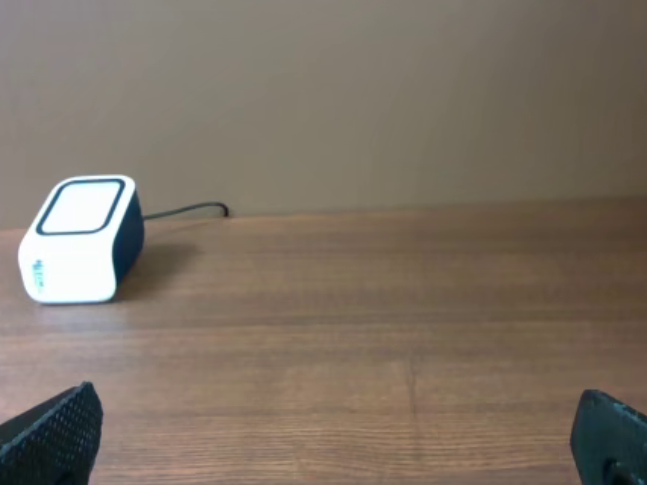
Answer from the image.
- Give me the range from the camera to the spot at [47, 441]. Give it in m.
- About 0.080m.
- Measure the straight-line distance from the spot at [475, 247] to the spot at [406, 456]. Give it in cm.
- Roughly 28.4cm.
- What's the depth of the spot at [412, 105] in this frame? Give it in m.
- It's about 0.575m away.
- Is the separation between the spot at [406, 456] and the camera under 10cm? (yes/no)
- No
